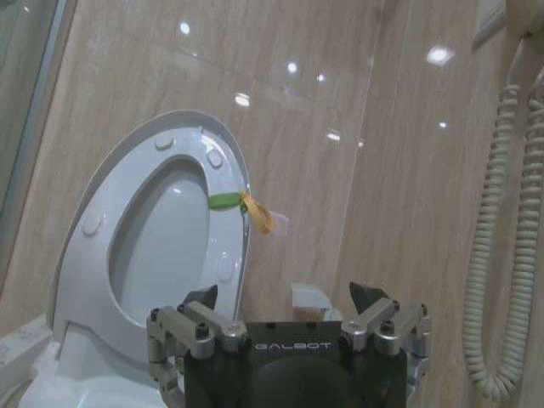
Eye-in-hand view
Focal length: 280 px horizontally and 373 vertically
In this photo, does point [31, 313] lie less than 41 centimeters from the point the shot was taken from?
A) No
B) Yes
A) No

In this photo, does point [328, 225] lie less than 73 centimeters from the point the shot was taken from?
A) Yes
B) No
B) No

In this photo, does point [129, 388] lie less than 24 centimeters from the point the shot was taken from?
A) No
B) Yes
A) No

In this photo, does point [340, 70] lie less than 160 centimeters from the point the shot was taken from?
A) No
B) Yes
B) Yes

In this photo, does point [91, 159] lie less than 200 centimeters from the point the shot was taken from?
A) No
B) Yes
B) Yes

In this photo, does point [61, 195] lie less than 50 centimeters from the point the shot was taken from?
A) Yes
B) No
B) No

